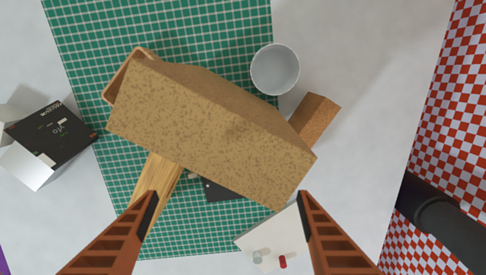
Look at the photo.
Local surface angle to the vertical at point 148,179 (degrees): 90
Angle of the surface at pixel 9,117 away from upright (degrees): 0
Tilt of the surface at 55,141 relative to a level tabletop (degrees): 47
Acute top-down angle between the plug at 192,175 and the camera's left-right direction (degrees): 19
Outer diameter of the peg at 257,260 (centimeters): 2
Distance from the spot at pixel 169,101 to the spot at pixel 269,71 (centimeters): 25
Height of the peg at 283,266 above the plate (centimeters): 2
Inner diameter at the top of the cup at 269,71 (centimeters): 7
